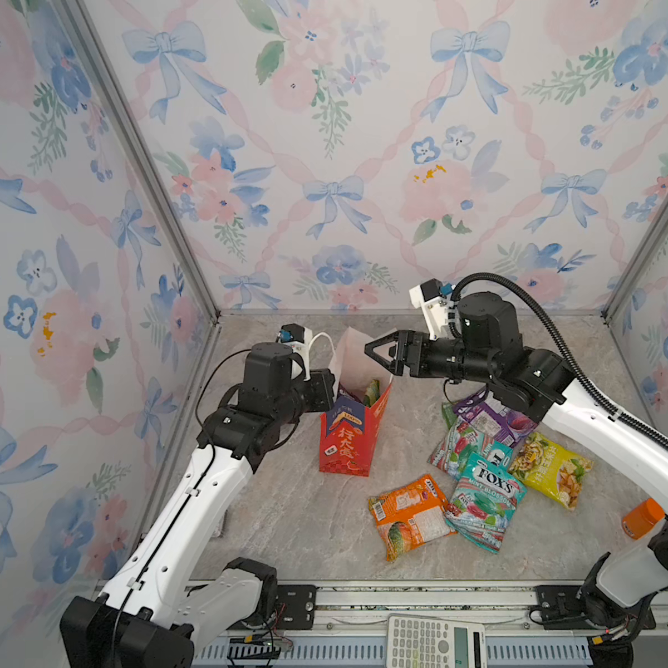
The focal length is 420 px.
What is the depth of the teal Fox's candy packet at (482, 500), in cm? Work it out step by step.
Actual size ≈ 17.8 cm
Edge pixels: (465, 539), (499, 462)
Size in pixels = sqrt((499 - 465)^2 + (539 - 462)^2) = 84 px
Distance from the camera = focal length * actual size / size in pixels = 420 * 17.8 / 84 = 89.0 cm
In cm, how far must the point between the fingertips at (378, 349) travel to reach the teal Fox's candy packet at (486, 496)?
41.1
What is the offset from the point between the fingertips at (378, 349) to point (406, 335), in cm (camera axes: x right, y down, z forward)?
4.2, -1.9, -8.9
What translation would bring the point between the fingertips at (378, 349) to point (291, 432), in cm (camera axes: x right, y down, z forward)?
-13.9, 13.4, -0.3
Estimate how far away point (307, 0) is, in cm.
72.3
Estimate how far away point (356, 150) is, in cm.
91.3
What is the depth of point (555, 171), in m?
0.950
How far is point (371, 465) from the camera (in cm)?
93.1
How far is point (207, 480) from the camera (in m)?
0.473
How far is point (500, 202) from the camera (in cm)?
100.3
